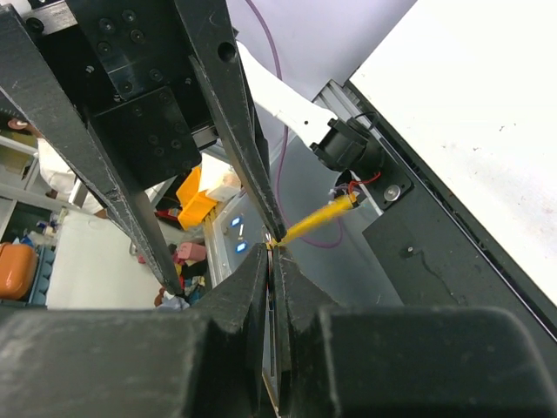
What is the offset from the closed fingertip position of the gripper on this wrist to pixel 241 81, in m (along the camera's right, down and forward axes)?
(-0.012, -0.074, -0.001)

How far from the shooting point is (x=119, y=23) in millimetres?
140

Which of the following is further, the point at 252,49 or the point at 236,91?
the point at 252,49

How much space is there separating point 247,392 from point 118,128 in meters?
0.143

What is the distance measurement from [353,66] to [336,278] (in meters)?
0.508

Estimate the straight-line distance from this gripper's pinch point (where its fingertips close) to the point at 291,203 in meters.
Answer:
0.653

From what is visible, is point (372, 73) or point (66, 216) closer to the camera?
point (372, 73)

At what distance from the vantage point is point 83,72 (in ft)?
0.496

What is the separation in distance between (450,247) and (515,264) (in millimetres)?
83

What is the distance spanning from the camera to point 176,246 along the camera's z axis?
2.872 metres

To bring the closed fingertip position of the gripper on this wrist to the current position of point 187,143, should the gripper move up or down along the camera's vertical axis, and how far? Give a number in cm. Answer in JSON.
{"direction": "up", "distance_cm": 5.4}

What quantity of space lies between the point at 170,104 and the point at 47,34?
5.5 centimetres

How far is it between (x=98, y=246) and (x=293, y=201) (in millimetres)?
2422

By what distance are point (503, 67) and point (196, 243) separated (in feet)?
8.470

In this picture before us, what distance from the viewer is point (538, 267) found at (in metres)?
0.407

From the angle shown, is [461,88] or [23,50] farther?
[461,88]

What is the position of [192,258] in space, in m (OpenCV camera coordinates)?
(-0.660, 0.396, 2.698)

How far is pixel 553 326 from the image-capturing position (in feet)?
1.251

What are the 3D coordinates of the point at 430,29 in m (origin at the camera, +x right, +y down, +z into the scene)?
(0.294, -0.342, 0.648)

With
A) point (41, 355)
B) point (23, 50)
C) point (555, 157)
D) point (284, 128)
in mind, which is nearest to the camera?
point (41, 355)

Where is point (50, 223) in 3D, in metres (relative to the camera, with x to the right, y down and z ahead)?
(-1.865, 0.128, 2.802)

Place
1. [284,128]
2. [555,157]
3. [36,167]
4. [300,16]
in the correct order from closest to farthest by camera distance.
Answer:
1. [555,157]
2. [300,16]
3. [284,128]
4. [36,167]

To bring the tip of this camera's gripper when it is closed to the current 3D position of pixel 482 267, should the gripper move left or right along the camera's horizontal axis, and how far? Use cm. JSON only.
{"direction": "right", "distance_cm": 27.8}

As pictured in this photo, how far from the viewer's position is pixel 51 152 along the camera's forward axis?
1.297m

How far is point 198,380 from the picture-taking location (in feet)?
0.119

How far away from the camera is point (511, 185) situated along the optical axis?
45.7cm

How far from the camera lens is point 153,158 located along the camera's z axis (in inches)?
7.20
